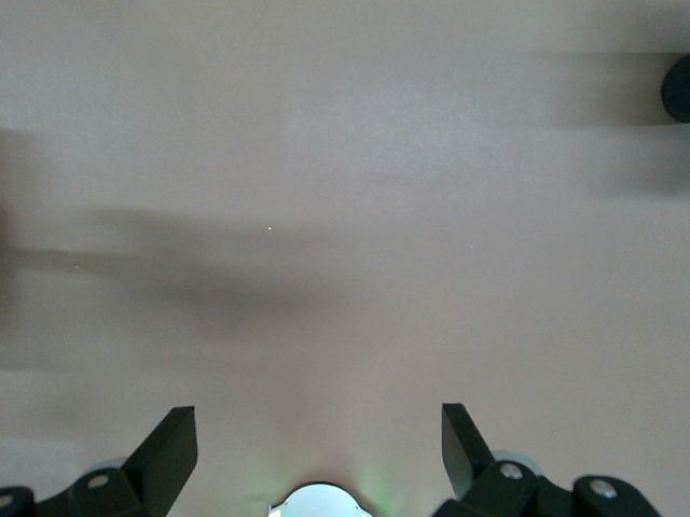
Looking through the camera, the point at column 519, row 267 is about 0.654 meters away.
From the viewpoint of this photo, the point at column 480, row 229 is 0.642 meters away.
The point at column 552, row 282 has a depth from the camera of 0.658 meters.
